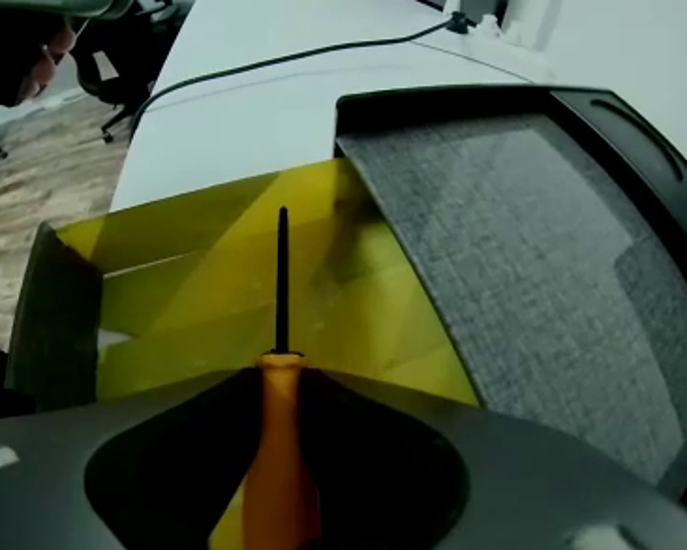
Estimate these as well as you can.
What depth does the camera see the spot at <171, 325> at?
approx. 13.0 centimeters

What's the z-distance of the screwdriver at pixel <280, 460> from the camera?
approx. 10.2 centimeters

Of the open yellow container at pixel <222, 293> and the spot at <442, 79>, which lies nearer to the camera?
the open yellow container at pixel <222, 293>

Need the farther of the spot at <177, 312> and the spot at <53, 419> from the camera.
the spot at <177, 312>

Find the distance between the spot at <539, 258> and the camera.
approx. 9.9 centimeters

